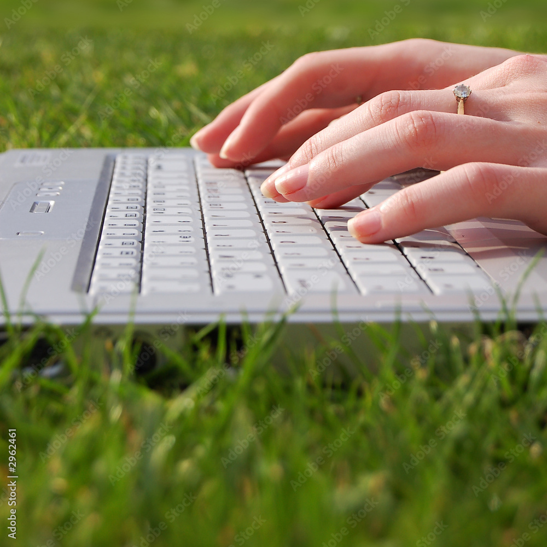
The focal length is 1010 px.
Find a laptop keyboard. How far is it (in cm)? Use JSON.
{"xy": [256, 240], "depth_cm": 28.8}
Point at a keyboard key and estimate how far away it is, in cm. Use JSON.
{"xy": [317, 281], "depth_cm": 25.8}
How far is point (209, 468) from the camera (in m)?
0.217
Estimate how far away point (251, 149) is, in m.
0.379
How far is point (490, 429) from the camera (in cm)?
22.9
